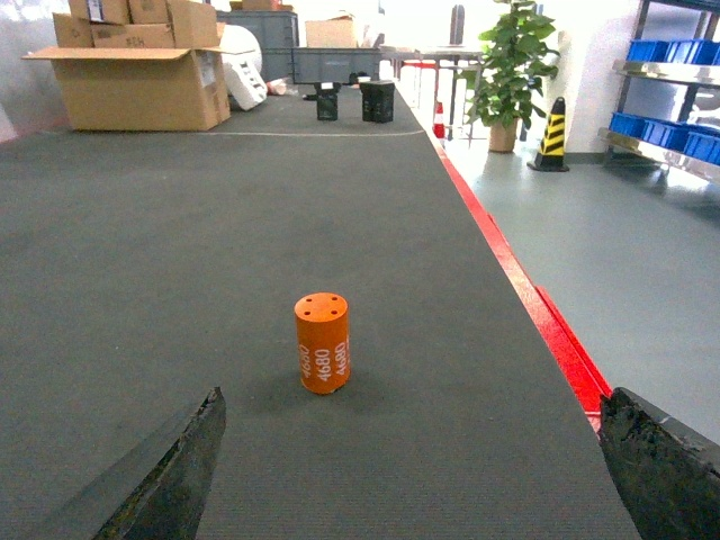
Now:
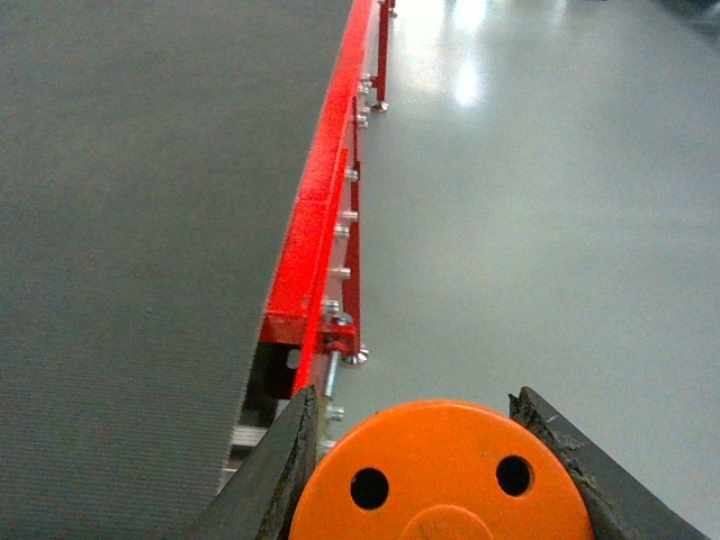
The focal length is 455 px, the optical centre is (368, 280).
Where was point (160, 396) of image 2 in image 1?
[556, 487]
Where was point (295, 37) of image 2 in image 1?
[428, 207]
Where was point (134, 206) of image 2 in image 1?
[409, 338]
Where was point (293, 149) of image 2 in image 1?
[499, 289]
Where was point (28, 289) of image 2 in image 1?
[374, 409]
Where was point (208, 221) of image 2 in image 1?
[480, 346]
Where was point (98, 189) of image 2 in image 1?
[368, 327]
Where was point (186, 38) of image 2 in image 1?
[342, 211]
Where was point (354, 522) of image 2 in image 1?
out of view
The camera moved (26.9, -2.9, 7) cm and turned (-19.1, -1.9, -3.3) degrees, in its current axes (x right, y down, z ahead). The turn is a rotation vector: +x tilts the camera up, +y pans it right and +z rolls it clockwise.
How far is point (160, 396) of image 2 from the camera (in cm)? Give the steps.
In image 1: (556, 487)
Lens distortion: small
Corrected for the turn = (556, 487) rotated by (19.1, 1.9, 3.3) degrees = (549, 334)
Disparity in x = 549 − 160 = 389 px
Pixels from centre = 549 − 368 = 181 px
Depth = (focal length × move right − pixels from centre × move ahead) / disparity = (455 × 26.9 − 181 × 7) / 389 = (12239.5 − 1267) / 389 = 10972.5 / 389 = 28.2 cm
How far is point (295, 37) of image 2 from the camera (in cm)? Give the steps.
In image 1: (428, 207)
Lens distortion: small
Corrected for the turn = (428, 207) rotated by (19.1, 1.9, 3.3) degrees = (461, 40)
Disparity in x = 461 − 295 = 166 px
Pixels from centre = 461 − 368 = 93 px
Depth = (focal length × move right − pixels from centre × move ahead) / disparity = (455 × 26.9 − 93 × 7) / 166 = (12239.5 − 651) / 166 = 11588.5 / 166 = 69.8 cm
